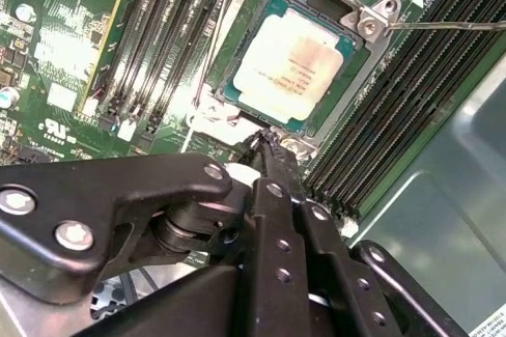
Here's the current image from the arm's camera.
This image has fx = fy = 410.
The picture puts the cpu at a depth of 7.7 inches.
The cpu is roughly 1.7 inches across.
